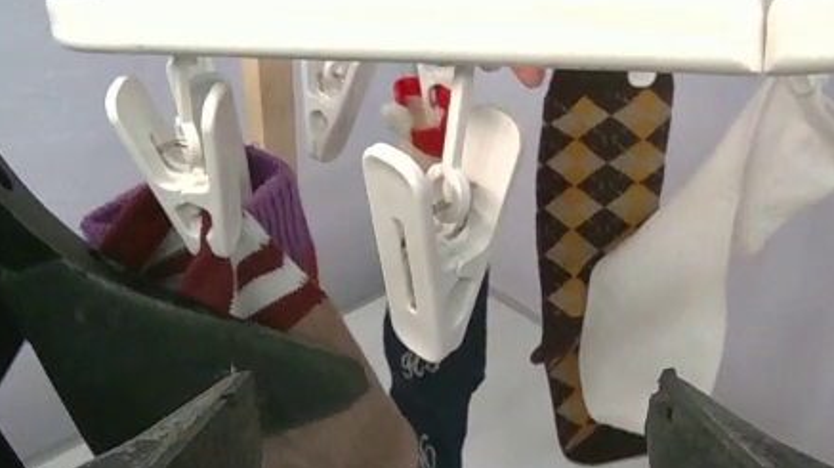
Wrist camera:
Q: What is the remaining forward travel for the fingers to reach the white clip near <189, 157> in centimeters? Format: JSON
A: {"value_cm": 6.8}
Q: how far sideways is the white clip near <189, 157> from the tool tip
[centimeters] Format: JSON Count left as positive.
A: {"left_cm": 6.3}
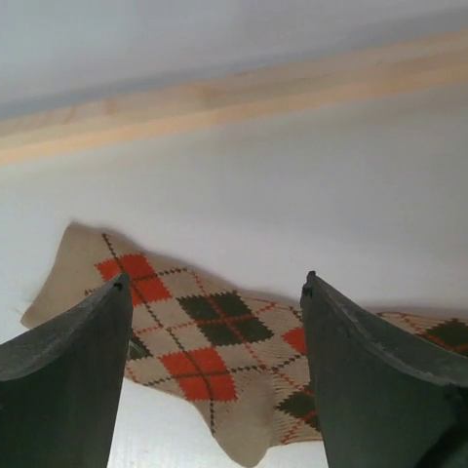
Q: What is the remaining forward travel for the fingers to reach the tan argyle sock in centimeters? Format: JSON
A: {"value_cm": 2.8}
